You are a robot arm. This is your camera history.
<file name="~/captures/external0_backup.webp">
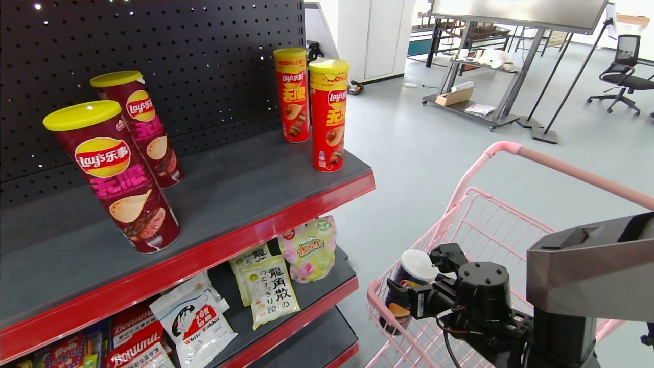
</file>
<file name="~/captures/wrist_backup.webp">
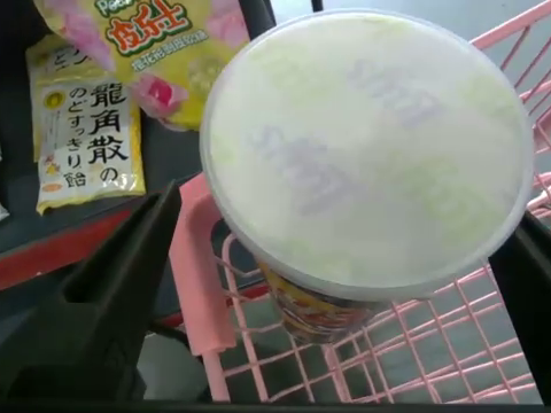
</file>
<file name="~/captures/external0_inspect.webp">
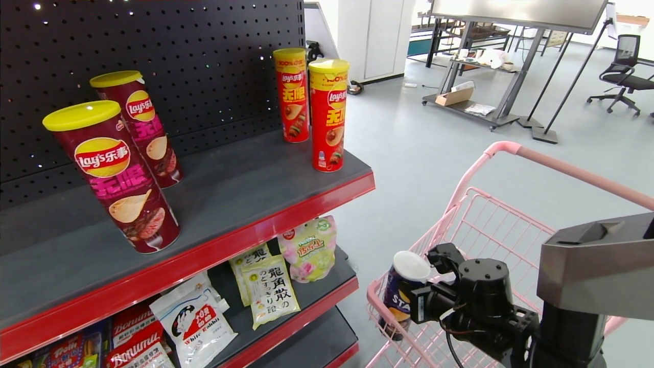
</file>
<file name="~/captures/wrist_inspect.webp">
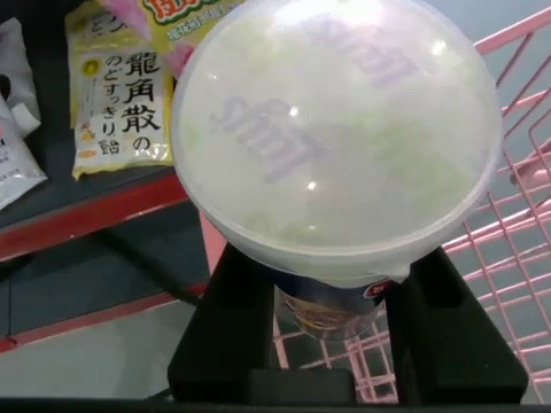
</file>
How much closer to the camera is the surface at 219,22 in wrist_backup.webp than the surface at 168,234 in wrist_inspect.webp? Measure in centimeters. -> 54.8 cm
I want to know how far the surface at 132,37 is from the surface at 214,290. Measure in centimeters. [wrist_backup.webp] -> 27.9 cm
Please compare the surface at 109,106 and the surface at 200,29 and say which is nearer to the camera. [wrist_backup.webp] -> The surface at 200,29
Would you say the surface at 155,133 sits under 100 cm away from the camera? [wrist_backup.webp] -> Yes
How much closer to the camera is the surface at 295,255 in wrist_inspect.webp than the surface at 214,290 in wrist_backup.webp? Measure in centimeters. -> 11.5 cm
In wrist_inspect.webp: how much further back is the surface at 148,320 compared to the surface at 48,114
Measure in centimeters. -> 41.4 cm
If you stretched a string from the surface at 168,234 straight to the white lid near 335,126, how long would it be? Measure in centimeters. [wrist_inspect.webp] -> 86.7 cm
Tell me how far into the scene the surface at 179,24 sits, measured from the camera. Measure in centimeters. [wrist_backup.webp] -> 34.1 cm
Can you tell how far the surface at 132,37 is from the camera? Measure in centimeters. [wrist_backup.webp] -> 35.1 cm
